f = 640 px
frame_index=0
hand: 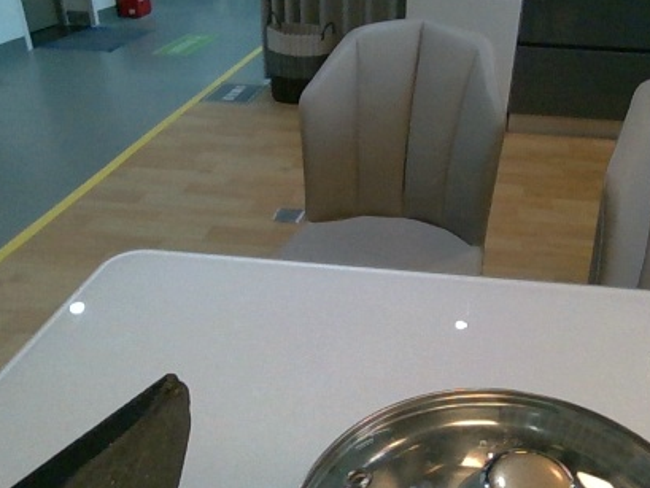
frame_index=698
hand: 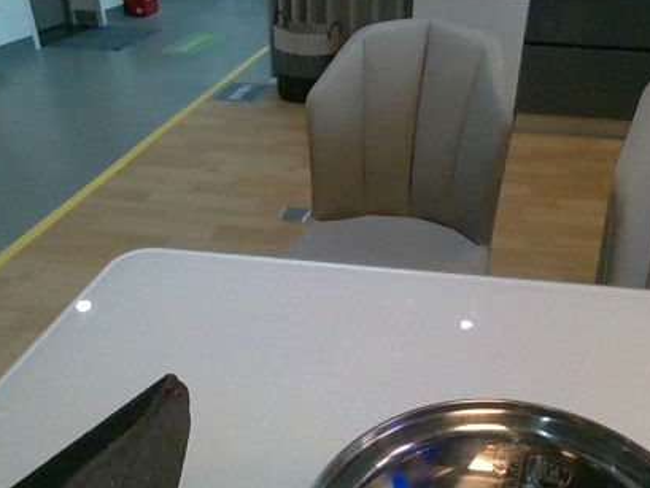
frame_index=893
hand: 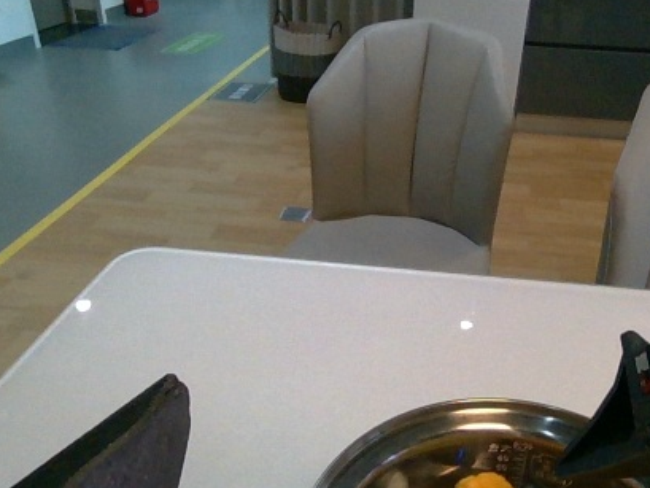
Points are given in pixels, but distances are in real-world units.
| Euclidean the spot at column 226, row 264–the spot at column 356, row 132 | 31.5in |
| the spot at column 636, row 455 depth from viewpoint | 10.5in |
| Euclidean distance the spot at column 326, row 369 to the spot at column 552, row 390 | 9.2in |
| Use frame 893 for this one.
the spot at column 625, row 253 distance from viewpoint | 43.4in |
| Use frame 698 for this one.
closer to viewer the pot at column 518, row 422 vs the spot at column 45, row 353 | the pot at column 518, row 422 |
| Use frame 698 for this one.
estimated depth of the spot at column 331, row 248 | 60.1in |
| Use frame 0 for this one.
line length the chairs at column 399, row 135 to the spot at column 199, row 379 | 41.4in |
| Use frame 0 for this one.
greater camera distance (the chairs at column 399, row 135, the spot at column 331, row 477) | the chairs at column 399, row 135 |
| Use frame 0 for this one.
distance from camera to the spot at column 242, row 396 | 24.9in |
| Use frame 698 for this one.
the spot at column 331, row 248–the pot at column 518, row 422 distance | 45.2in |
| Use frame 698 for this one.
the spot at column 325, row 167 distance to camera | 62.3in |
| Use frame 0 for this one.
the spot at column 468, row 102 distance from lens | 56.8in |
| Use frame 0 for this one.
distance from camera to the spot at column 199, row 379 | 25.9in |
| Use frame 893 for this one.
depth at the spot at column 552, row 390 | 24.6in |
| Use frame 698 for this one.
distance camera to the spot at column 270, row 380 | 25.6in |
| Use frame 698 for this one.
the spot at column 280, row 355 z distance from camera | 27.1in |
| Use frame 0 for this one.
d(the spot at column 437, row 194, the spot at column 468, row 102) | 9.7in |
